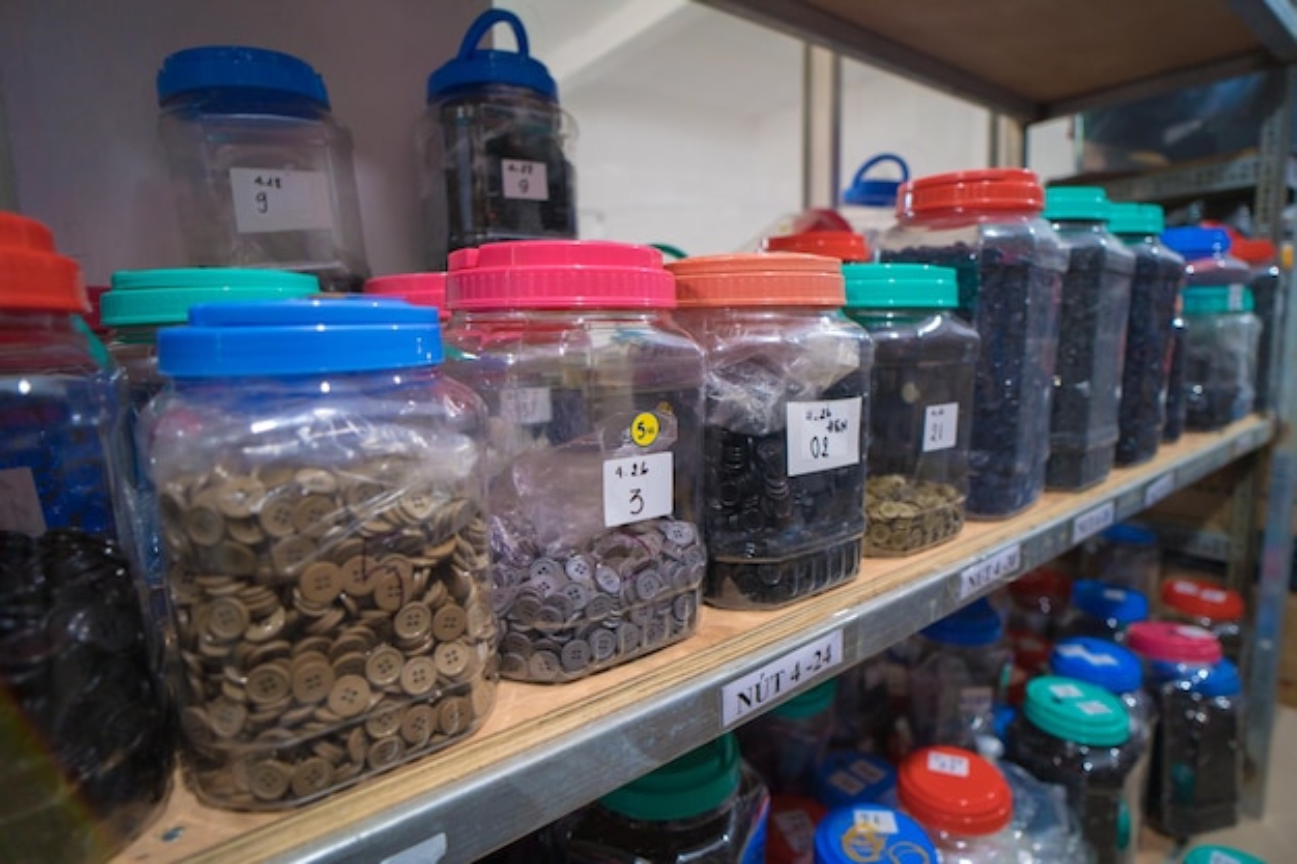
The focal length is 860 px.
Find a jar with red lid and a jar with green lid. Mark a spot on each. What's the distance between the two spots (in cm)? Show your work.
Jar with red lid: pixel (999, 313), depth ≈ 65.5 cm
Jar with green lid: pixel (914, 402), depth ≈ 61.3 cm
Offset in the image plane ≈ 10.4 cm
Depth offset = 65.5 - 61.3 = 4.2 cm
Total distance = √(offset in the image plane² + depth offset²) = √(10.4² + 4.2²) = 11.2 cm
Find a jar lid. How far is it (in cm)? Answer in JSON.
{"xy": [299, 338], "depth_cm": 32.4}
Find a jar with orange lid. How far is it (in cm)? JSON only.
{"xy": [780, 423], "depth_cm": 48.2}
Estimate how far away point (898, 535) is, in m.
0.573
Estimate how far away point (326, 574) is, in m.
0.326
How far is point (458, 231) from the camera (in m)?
0.619
